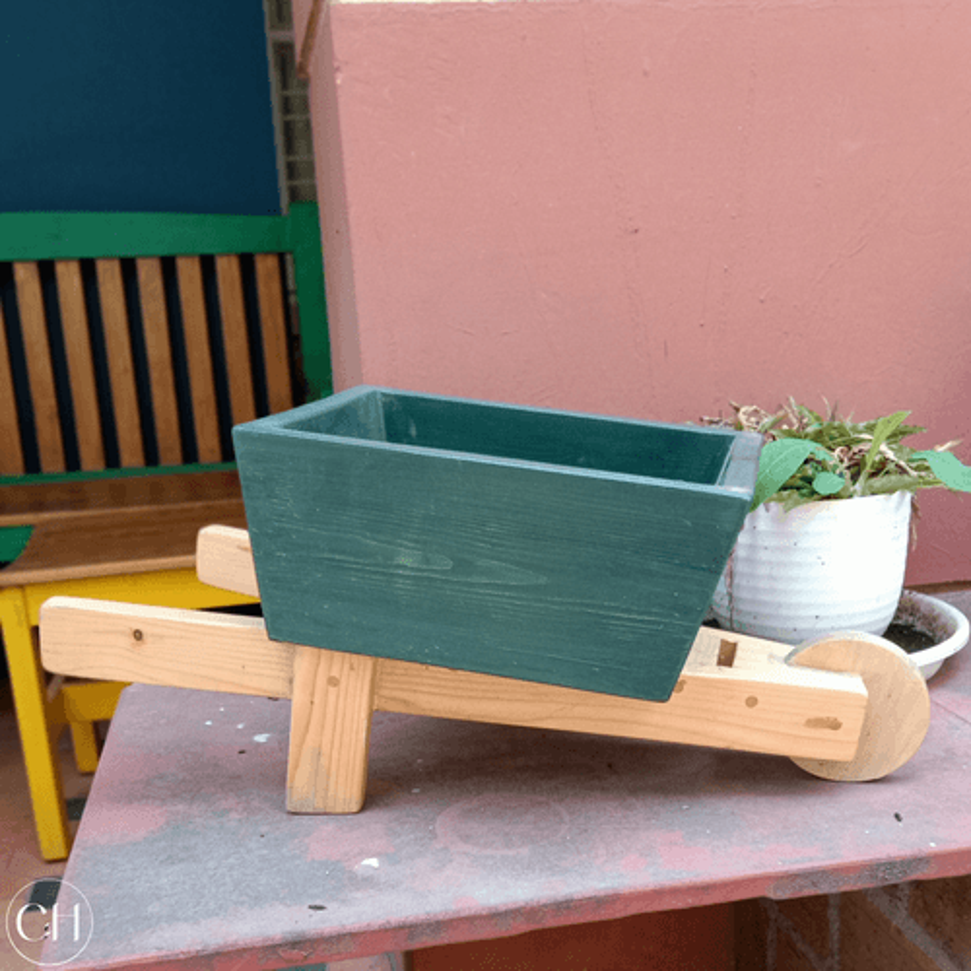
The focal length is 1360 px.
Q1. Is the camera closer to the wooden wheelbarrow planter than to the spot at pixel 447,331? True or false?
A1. true

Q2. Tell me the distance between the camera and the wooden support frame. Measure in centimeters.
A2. 85.1

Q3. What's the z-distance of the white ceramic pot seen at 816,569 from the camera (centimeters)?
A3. 96.4

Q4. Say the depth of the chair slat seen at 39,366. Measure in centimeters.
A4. 232.4

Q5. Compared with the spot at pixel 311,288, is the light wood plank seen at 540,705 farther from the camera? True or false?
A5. false

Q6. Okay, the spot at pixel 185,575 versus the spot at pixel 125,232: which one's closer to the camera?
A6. spot at pixel 185,575

